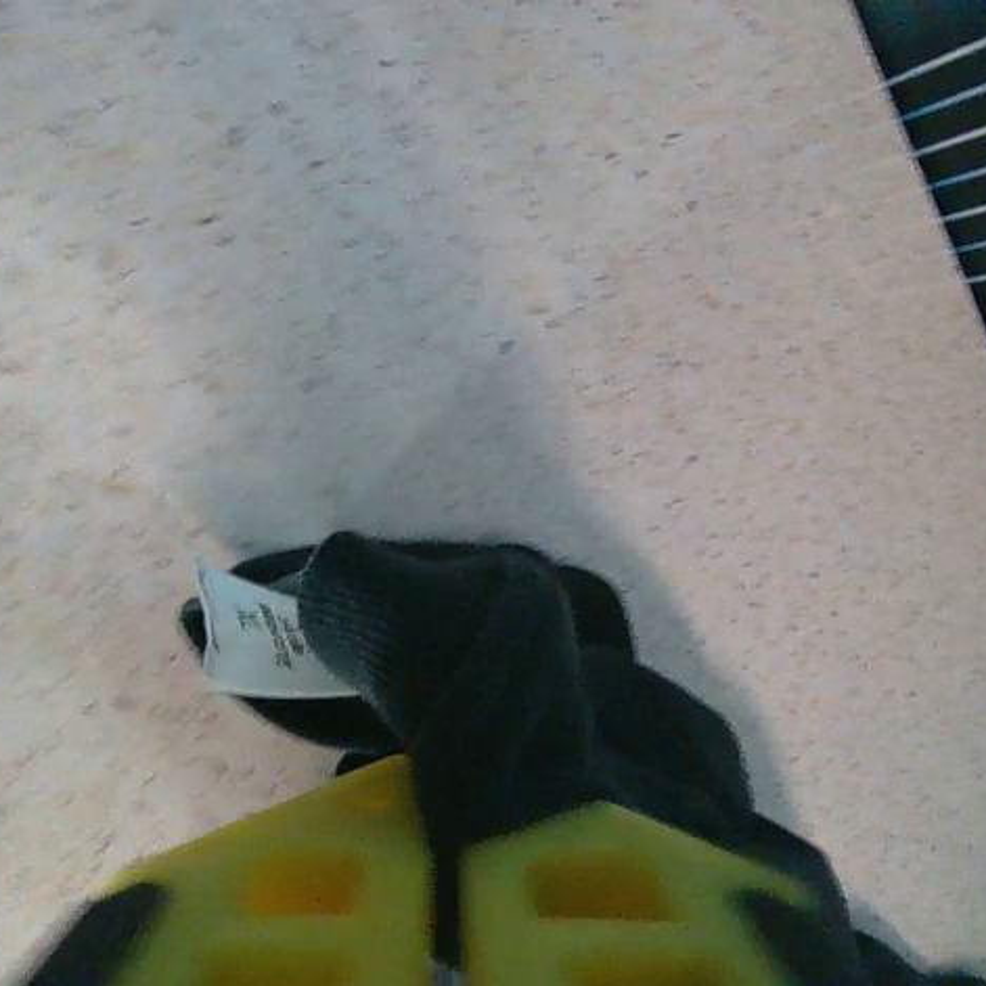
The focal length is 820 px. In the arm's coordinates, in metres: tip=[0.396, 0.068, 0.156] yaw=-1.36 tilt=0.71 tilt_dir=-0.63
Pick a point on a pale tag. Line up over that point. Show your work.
Pale tag: pixel (258, 658)
Spot straight below the gripper: (159, 617)
Gap right in the picture ~ 0.017 m
Gap up in the picture ~ -0.007 m
Picture right, in the arm's axes = (cos(yaw), sin(yaw)) = (cos(-1.36), sin(-1.36)) = (0.209, -0.978)
Picture up, in the arm's axes = (-sin(yaw), cos(yaw)) = (0.978, 0.209)
Move = gap right * picture right + gap up * picture up = 0.017 * (0.209, -0.978) + (-0.007) * (0.978, 0.209) = (-0.003, -0.018) m
Target = tip + move = (0.396, 0.068) + (-0.003, -0.018) = (0.393, 0.050) m
Length of the move = sqrt((-0.003)**2 + (-0.018)**2) = 0.018 m
Lined up to begin with (within 0.02 m)? 0.018 < 0.02, so yes
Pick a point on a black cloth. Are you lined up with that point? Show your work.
Black cloth: pixel (472, 712)
Spot straight below the gripper: (159, 617)
Gap right in the picture ~ -0.005 m, ignoring height (the point only appears right of the landing spot because of the viewpoint)
Gap up in the picture ~ 0.014 m, ignoring height (the point only appears below the landing spot because of the viewpoint)
Picture right, in the arm's axes = (cos(yaw), sin(yaw)) = (cos(-1.36), sin(-1.36)) = (0.209, -0.978)
Picture up, in the arm's axes = (-sin(yaw), cos(yaw)) = (0.978, 0.209)
Move = gap right * picture right + gap up * picture up = -0.005 * (0.209, -0.978) + 0.014 * (0.978, 0.209) = (0.013, 0.008) m
Target = tip + move = (0.396, 0.068) + (0.013, 0.008) = (0.409, 0.076) m
Length of the move = sqrt(0.013**2 + 0.008**2) = 0.015 m
Lined up (within 0.02 m)? 0.015 < 0.02, so yes
